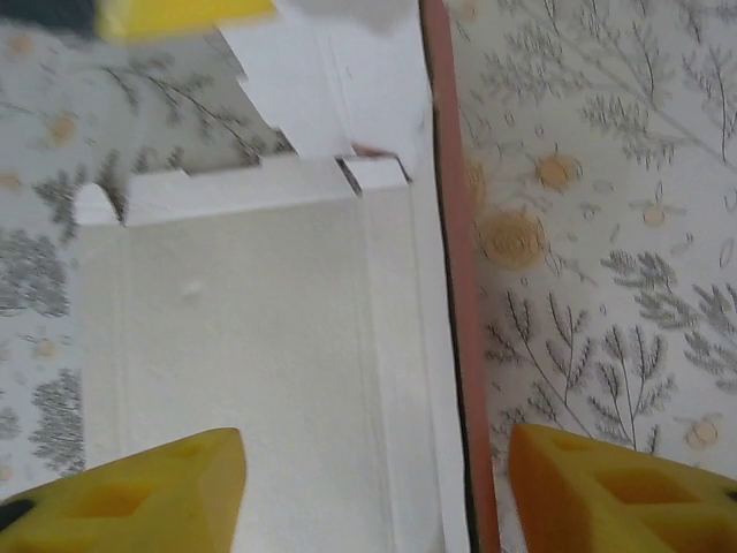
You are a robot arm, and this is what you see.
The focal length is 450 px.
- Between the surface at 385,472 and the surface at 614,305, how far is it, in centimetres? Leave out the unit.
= 13
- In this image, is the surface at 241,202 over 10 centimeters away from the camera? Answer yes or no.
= Yes
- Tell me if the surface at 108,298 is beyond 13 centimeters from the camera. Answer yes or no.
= Yes
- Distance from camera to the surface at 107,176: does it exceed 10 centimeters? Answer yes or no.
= Yes
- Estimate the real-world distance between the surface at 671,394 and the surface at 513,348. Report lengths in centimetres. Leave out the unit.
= 7
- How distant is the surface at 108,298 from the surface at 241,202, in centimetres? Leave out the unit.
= 9
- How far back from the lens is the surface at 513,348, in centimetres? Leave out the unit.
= 21
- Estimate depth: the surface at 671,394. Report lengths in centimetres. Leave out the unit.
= 20
